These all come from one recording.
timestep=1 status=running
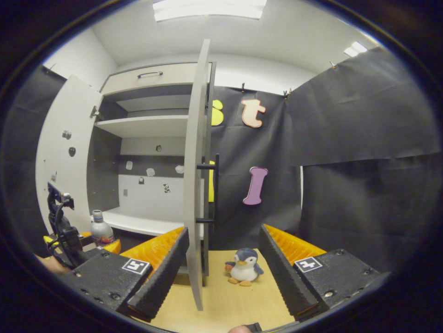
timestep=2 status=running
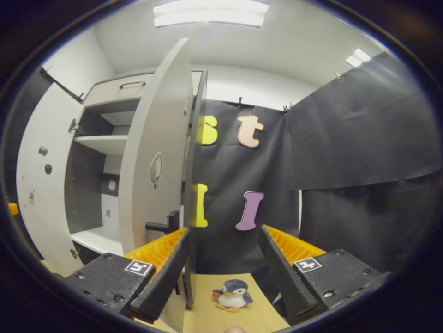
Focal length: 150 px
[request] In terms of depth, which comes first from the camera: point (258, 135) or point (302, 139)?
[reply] Point (302, 139)
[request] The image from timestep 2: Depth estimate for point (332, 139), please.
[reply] Around 60.8 centimeters
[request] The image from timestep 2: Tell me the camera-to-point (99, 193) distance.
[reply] Around 53.7 centimeters
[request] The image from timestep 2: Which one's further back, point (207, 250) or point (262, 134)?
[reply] Point (262, 134)
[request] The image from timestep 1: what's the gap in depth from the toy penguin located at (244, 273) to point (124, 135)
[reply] Around 15.7 centimeters
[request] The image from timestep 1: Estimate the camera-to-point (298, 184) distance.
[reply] Around 100.4 centimeters
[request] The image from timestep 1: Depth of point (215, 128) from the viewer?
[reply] Around 100.6 centimeters
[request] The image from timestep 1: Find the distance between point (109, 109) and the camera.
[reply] Around 49.6 centimeters
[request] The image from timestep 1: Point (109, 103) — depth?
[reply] Around 47.9 centimeters
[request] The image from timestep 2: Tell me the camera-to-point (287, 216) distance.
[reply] Around 88.2 centimeters
